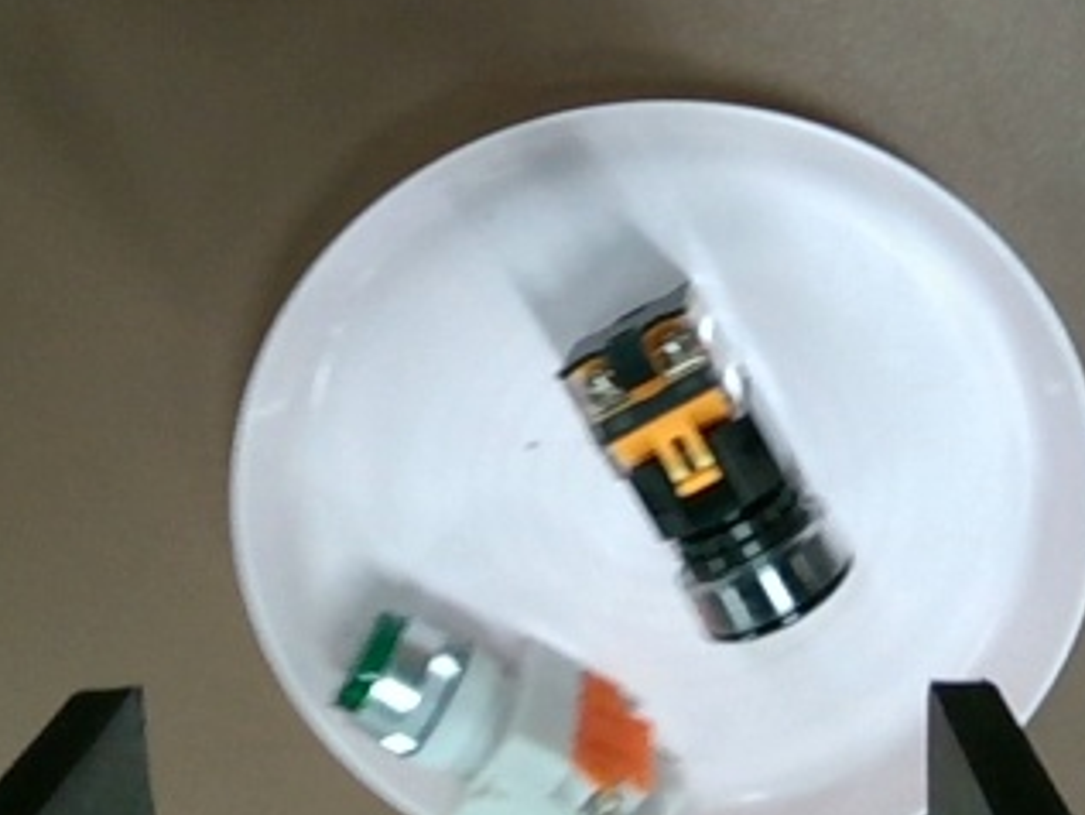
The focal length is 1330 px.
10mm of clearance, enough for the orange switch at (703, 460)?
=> Nope.
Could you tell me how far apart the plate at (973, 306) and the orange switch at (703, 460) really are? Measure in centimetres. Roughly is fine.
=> About 7cm.
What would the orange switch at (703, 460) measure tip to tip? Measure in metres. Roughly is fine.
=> About 0.07m.
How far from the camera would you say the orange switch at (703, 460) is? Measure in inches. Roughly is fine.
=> About 10in.
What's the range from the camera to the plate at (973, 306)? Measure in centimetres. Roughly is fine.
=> About 28cm.
